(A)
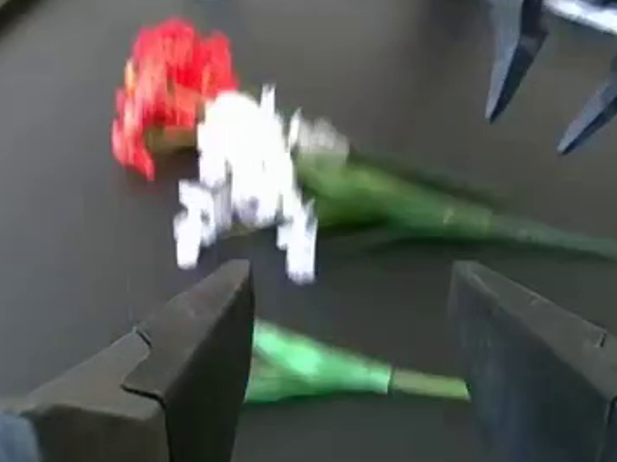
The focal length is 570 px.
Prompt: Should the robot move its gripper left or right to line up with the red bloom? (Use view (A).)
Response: Left

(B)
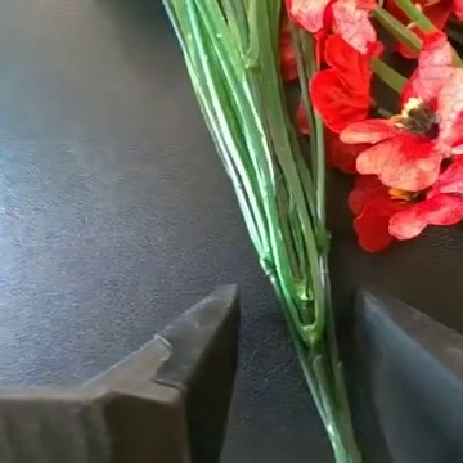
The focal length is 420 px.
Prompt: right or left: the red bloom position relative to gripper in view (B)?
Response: Right

